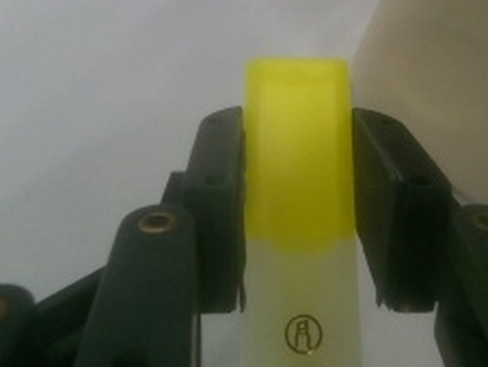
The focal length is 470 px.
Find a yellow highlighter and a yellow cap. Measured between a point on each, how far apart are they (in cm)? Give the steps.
Yellow highlighter: pixel (301, 327), depth ≈ 7.9 cm
Yellow cap: pixel (299, 93), depth ≈ 9.0 cm
Gap across the image ≈ 4.0 cm
Depth gap = 9.0 - 7.9 = 1.1 cm
Distance = √(gap across the image² + depth gap²) = √(4.0² + 1.1²) = 4.1 cm
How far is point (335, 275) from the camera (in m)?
0.08
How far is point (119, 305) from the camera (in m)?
0.05
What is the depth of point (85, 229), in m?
0.15
